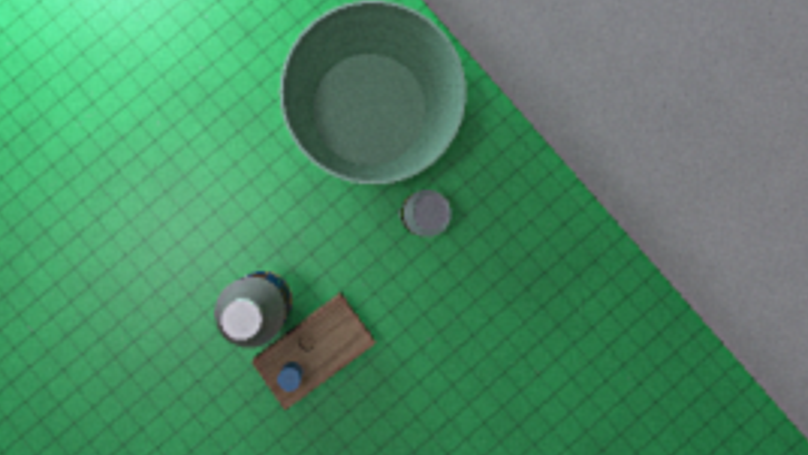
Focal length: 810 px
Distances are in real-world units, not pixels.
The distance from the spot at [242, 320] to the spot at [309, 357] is 14.7cm.
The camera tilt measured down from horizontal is 86°.
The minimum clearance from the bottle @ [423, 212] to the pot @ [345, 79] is 2.4cm.
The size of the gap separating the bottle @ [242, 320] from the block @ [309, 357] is 1.0cm.
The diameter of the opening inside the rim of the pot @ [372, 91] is 15.6cm.
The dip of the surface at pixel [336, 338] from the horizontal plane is 0°.
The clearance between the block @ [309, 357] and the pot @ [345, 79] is 11.5cm.
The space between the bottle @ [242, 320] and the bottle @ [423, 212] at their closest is 12.7cm.
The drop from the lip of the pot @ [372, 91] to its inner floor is 10.9cm.
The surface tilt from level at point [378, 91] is 0°.
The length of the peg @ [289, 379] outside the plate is 3.8cm.
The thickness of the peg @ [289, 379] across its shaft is 2.0cm.
